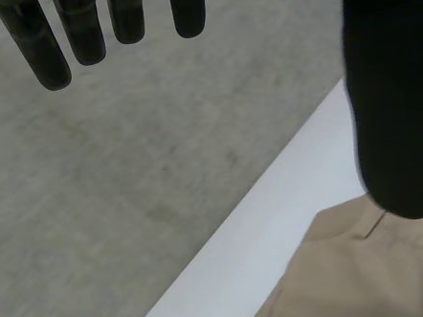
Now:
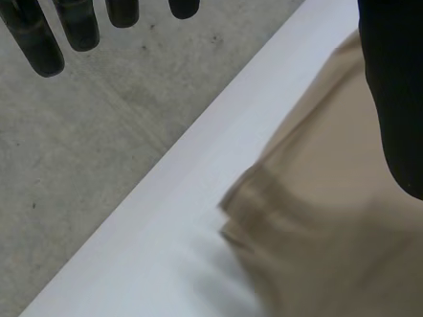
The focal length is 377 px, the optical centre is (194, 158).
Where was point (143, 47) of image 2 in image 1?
[164, 168]
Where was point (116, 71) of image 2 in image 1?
[141, 192]
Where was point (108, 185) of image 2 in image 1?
[133, 299]
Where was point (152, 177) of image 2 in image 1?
[174, 292]
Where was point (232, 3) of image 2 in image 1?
[244, 122]
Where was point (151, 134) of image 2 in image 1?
[173, 248]
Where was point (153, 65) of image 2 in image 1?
[174, 184]
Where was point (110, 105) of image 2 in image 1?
[135, 223]
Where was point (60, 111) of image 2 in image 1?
[90, 232]
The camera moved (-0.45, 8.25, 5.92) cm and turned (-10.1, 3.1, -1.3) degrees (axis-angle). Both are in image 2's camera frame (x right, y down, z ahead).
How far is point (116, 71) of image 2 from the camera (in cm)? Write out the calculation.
Match in image 1: (141, 192)
Lens distortion: small
With the camera's turn undone = (141, 192) rotated by (10.1, -3.1, 1.3) degrees = (120, 124)
Shift in y = 124 − 71 = 53 px
Pixels from centre = 124 − 158 = -34 px
Depth = (focal length × move down − pixels from centre × move ahead) ÷ shift = (377 × 8.25 − (-34) × 5.92) ÷ 53 = (3110.25 − (-201.28)) ÷ 53 = 3311.53 ÷ 53 = 62.5 cm
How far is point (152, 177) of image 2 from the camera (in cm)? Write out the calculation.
Match in image 1: (174, 292)
Lens distortion: small
With the camera's turn undone = (174, 292) rotated by (10.1, -3.1, 1.3) degrees = (153, 221)
Shift in y = 221 − 177 = 44 px
Pixels from centre = 221 − 158 = 63 px
Depth = (focal length × move down − pixels from centre × move ahead) ÷ shift = (377 × 8.25 − 63 × 5.92) ÷ 44 = (3110.25 − 372.96) ÷ 44 = 2737.29 ÷ 44 = 62.2 cm
